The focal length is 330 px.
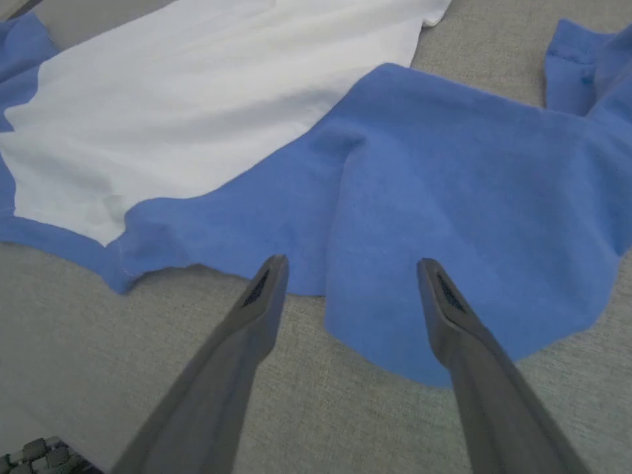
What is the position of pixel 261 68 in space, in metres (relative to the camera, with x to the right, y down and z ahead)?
(-0.038, -0.119, 0.231)

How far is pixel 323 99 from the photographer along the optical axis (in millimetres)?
194

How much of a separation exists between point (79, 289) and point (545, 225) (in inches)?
9.88

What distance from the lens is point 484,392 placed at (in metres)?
0.062

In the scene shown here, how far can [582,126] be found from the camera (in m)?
0.121

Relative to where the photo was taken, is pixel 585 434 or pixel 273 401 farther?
pixel 273 401

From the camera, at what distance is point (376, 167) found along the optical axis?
161 millimetres

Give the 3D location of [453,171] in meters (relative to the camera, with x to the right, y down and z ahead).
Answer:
(0.067, -0.032, 0.153)

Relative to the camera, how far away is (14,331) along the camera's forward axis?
208 millimetres

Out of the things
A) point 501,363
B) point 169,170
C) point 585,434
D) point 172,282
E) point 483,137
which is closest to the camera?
point 501,363

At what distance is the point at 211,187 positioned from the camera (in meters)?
0.200

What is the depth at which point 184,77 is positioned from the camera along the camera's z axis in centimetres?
24.7

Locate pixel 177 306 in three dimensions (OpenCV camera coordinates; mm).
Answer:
(-74, 37, 179)

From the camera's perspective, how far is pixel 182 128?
0.222 meters

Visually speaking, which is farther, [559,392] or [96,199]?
[96,199]

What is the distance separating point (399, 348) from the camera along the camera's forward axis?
0.444 feet

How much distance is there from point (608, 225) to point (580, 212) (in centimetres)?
1.5

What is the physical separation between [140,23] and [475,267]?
0.354 meters

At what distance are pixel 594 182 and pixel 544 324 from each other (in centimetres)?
6.1

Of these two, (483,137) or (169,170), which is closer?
(483,137)

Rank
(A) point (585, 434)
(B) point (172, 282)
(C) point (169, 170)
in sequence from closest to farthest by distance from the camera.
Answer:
(A) point (585, 434), (B) point (172, 282), (C) point (169, 170)

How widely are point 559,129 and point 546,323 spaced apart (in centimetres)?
8.0

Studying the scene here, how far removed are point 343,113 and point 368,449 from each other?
0.543ft
